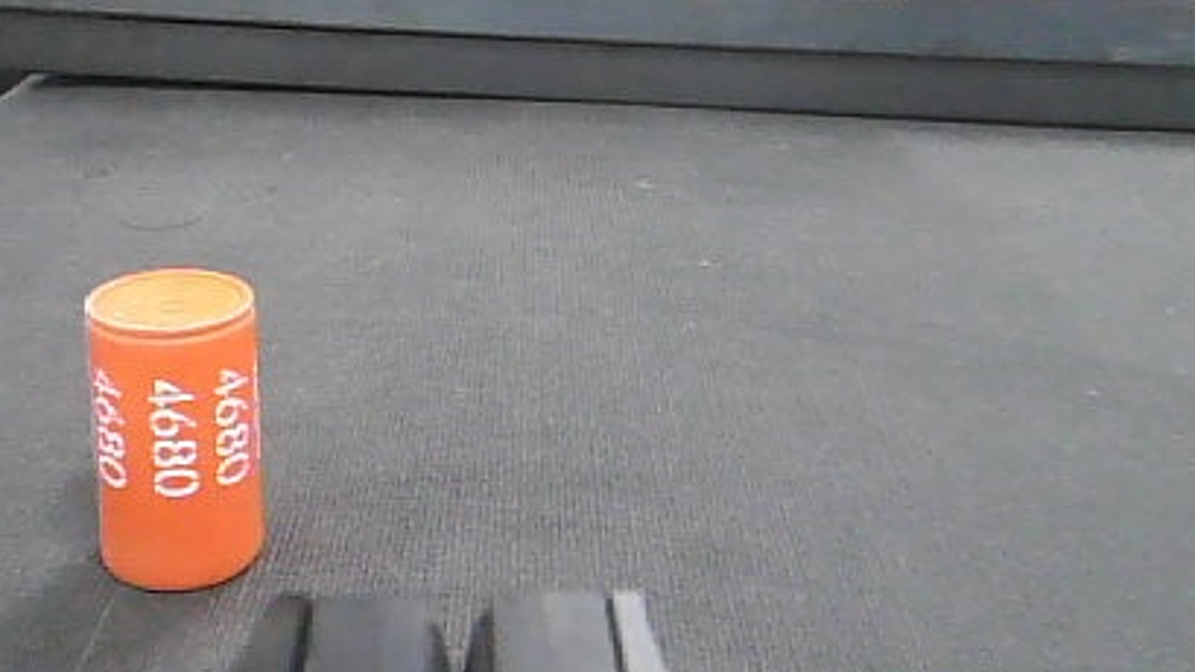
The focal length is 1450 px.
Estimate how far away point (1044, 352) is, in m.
0.59
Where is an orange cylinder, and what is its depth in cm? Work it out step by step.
Position in the image: (176, 433)
Endpoints: (168, 269), (189, 589)
Apparent span = sqrt((189 - 168)**2 + (589 - 269)**2) = 321 px
Real span ~ 9.0 cm
Distance from the camera = focal length * real span / apparent span = 1450 * 9.0 / 321 = 40.7 cm
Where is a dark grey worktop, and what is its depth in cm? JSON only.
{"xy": [933, 401], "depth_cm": 53.8}
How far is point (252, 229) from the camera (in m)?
0.69
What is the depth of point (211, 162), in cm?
78.9
